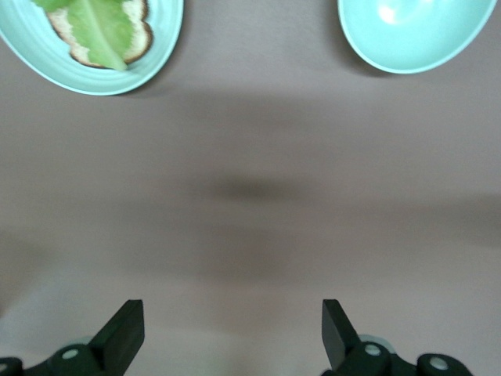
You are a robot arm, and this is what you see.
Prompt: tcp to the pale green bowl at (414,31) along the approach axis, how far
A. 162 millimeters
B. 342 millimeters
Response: A. 162 millimeters

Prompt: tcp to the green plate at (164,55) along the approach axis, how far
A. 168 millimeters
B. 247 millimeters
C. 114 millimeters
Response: A. 168 millimeters

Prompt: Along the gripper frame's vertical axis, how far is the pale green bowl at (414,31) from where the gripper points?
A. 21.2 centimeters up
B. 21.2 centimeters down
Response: A. 21.2 centimeters up

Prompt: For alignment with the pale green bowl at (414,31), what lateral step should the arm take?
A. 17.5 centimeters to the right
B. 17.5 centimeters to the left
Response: A. 17.5 centimeters to the right

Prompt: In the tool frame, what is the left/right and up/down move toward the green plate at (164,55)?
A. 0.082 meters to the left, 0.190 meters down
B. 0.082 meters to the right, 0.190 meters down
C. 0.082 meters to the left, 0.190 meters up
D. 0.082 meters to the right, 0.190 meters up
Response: C. 0.082 meters to the left, 0.190 meters up

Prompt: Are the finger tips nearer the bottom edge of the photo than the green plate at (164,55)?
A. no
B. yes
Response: B. yes

